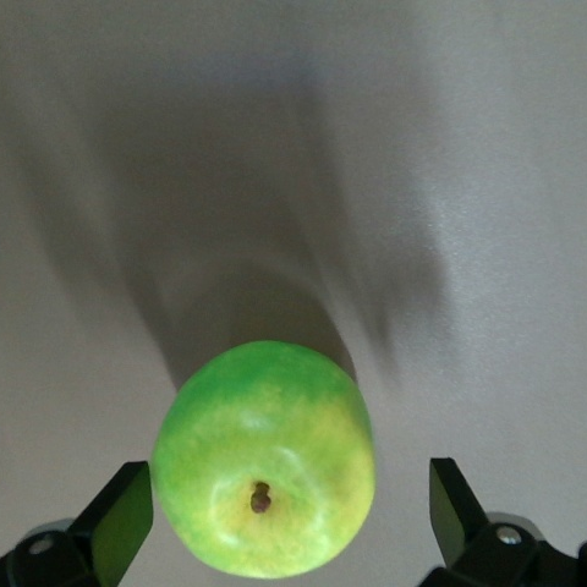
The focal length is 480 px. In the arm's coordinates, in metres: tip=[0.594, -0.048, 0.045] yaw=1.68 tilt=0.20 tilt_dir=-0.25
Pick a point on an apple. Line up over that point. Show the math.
Apple: pixel (263, 477)
Where the gripper would land: (290, 467)
Offset right in the image: about -0.006 m
Offset up in the image: about 0.012 m (as if seen from straight overhead; perspective puts the point's pixel below the landing spot)
Image right, in the arm's axes = (cos(yaw), sin(yaw)) = (cos(1.68), sin(1.68)) = (-0.109, 0.994)
Image up, in the arm's axes = (-sin(yaw), cos(yaw)) = (-0.994, -0.109)
Move = offset right * image right + offset up * image up = -0.006 * (-0.109, 0.994) + 0.012 * (-0.994, -0.109) = (-0.011, -0.007) m
Target = tip + move = (0.594, -0.048) + (-0.011, -0.007) = (0.583, -0.055) m
Length of the move = sqrt((-0.011)^2 + (-0.007)^2) = 0.013 m
Lined up before moving (within 0.02 m)? 0.013 < 0.02, so yes
